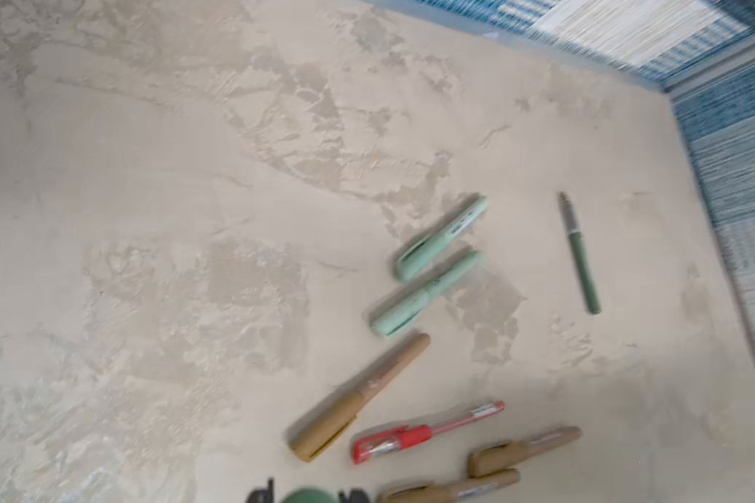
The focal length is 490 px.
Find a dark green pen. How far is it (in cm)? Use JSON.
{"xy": [567, 214], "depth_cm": 52.0}
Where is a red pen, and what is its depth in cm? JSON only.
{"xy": [408, 435], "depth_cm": 34.2}
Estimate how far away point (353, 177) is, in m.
0.391
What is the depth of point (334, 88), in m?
0.406
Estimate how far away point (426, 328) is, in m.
0.387
